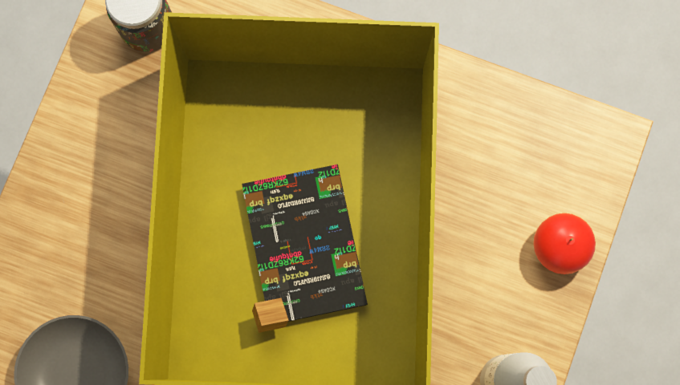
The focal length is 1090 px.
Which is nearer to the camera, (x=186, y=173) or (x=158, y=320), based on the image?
(x=158, y=320)

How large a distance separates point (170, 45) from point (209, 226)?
0.232 meters

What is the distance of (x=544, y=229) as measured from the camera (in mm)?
1272

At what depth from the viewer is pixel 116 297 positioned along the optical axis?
1.309 metres

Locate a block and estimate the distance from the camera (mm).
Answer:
[270,315], 1258 mm

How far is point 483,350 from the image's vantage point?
1.301 m

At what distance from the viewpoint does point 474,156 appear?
1340 mm

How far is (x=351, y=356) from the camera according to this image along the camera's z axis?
1.296 m

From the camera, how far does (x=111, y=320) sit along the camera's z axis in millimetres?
1305

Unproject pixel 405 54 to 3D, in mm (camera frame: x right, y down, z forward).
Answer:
(78, -164, 1296)

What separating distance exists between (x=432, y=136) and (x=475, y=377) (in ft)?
1.022

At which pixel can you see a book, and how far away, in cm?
(305, 242), 130.2 cm

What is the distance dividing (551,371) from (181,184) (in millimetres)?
512

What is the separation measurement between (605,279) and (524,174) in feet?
2.757

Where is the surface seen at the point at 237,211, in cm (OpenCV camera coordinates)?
(-12.5, 2.3, 132.4)

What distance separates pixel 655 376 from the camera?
6.803 feet

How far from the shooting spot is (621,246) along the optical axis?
211.4cm

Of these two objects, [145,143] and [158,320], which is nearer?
[158,320]
